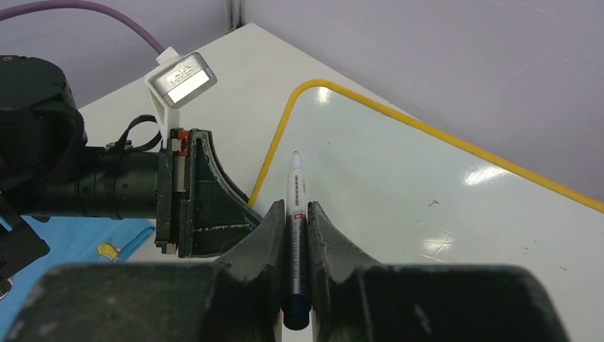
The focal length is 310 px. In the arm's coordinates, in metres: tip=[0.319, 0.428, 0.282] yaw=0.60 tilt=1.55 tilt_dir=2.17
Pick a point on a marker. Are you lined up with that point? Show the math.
Marker: at (295, 177)
Where the gripper would land if it went straight down: (297, 206)
Offset right in the image ≈ 0.001 m
Offset up in the image ≈ 0.027 m
Image right, in the arm's axes = (cos(yaw), sin(yaw)) = (cos(0.60), sin(0.60)) = (0.825, 0.565)
Image up, in the arm's axes = (-sin(yaw), cos(yaw)) = (-0.565, 0.825)
Move = offset right × image right + offset up × image up = 0.001 × (0.825, 0.565) + 0.027 × (-0.565, 0.825) = (-0.014, 0.023) m
Goal = tip + move = (0.319, 0.428) + (-0.014, 0.023) = (0.305, 0.451) m
Length of the move = √((-0.014)² + 0.023²) = 0.027 m
Lined up (within 0.02 m)? 0.027 ≥ 0.02, so no
